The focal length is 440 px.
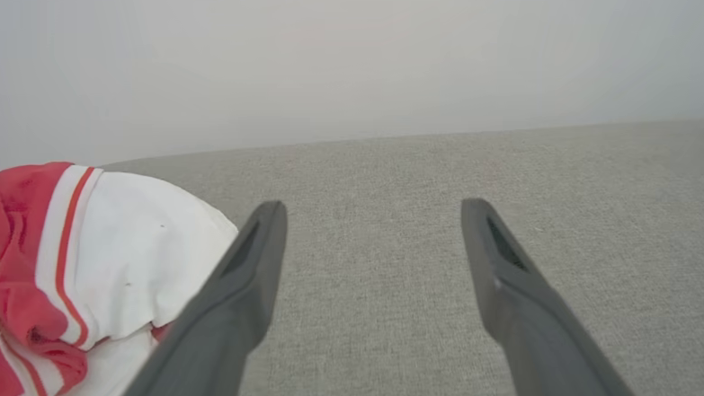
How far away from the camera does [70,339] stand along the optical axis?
0.688 ft

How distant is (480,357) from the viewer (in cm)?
22.6

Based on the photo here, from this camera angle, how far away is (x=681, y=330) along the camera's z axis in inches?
8.75

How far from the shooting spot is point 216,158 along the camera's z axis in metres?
0.45

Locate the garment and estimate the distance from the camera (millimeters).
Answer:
(13,304), 202 millimeters

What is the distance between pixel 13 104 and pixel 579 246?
715 millimetres

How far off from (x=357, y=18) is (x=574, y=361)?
53.0cm

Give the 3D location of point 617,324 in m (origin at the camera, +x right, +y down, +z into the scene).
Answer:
(0.138, 0.066, 0.230)

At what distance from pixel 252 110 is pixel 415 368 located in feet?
1.53

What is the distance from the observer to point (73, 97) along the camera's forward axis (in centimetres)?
60.4

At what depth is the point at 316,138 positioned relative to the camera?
634 millimetres

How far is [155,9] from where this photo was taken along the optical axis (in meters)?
0.53

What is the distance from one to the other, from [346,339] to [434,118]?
1.409ft

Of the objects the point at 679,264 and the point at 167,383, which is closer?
the point at 167,383

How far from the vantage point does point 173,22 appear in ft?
1.77

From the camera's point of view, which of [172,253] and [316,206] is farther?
[316,206]

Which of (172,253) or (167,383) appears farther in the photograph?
(172,253)

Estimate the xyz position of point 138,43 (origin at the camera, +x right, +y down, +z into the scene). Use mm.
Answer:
(-276, -199, 557)
